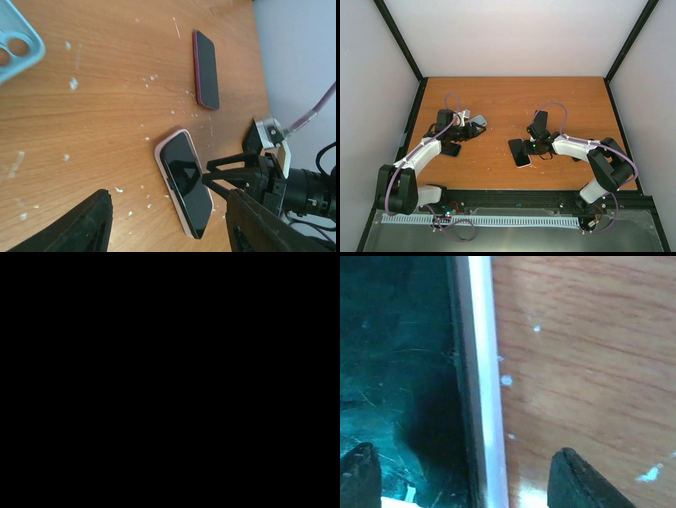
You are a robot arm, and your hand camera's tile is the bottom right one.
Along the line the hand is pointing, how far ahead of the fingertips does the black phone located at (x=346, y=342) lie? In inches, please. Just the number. 1.0
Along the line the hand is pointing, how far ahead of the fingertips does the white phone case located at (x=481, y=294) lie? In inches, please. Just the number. 1.0
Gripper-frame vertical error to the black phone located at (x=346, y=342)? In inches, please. 0.8 up
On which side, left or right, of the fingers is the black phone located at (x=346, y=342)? left
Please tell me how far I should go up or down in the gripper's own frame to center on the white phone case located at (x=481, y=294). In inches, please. 1.4 up
